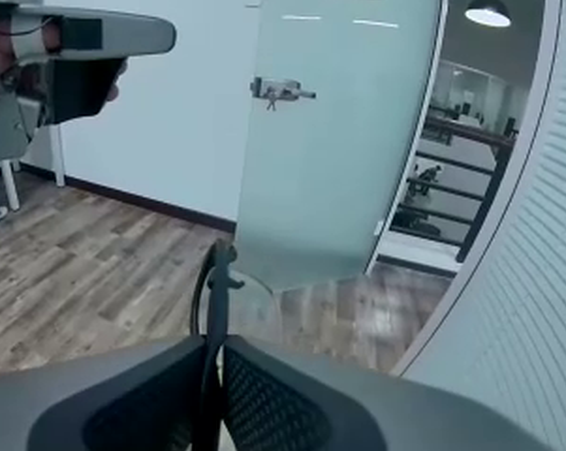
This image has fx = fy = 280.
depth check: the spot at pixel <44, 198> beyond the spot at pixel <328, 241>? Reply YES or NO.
YES
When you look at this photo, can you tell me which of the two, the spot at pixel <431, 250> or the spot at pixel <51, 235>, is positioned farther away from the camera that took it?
The spot at pixel <431, 250> is more distant.
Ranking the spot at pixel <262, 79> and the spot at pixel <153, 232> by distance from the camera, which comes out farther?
The spot at pixel <153, 232> is the farther one.
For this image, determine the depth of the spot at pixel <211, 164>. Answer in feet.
Around 5.8 ft.
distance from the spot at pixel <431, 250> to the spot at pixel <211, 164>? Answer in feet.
Approximately 5.6 ft.
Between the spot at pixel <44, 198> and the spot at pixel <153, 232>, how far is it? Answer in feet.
Looks like 3.6 ft.
